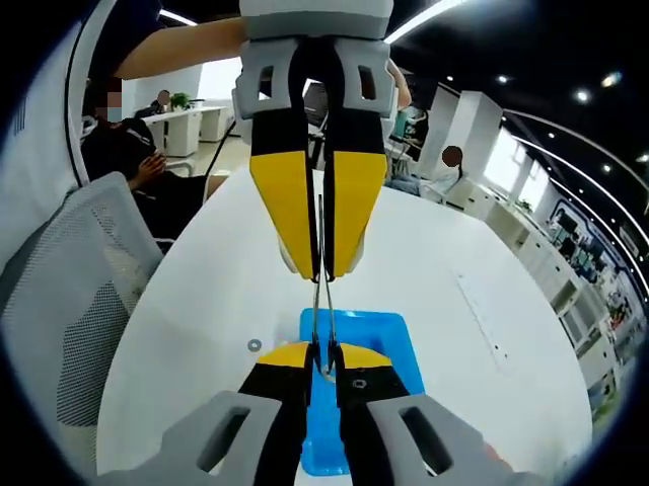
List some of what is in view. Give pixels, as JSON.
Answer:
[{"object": "tweezers", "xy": [321, 273]}]

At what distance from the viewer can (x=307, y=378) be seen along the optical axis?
0.253 ft

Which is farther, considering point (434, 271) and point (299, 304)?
point (434, 271)

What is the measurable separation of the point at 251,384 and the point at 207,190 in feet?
3.261

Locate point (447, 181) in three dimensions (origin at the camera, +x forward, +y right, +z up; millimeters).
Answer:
(1901, 1250, 685)

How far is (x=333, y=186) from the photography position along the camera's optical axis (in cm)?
7.5

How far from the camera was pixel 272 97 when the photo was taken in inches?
2.86

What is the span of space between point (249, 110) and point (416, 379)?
0.253 metres

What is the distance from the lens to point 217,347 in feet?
0.655

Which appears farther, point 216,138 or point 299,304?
point 216,138

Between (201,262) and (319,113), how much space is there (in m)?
0.829

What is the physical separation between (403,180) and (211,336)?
2427 mm

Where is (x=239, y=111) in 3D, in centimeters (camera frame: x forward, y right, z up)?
(7.3, -3.7, 5.8)

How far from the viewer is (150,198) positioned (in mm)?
638

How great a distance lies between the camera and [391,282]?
36.4 cm

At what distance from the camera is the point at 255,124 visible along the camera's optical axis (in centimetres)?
7.2

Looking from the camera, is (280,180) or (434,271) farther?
(434,271)

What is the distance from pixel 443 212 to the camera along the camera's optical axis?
2.591 feet
